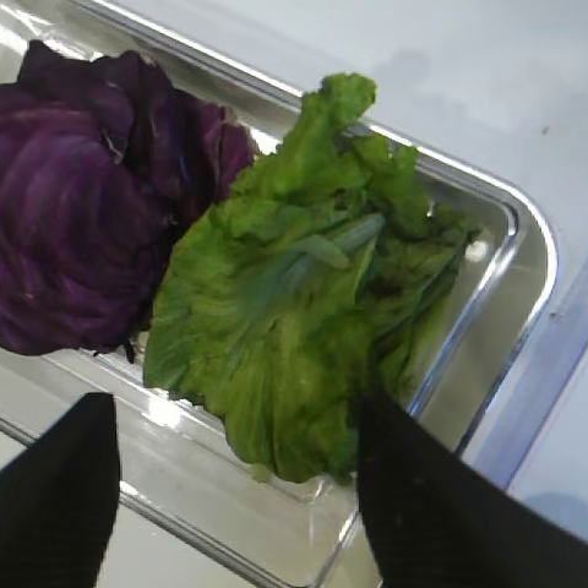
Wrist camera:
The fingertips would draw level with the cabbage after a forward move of 9.1 cm.
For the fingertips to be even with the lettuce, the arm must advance 7.5 cm.
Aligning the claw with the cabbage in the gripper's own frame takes 6.2 cm left and 2.5 cm up.
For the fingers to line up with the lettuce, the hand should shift 2.1 cm right.
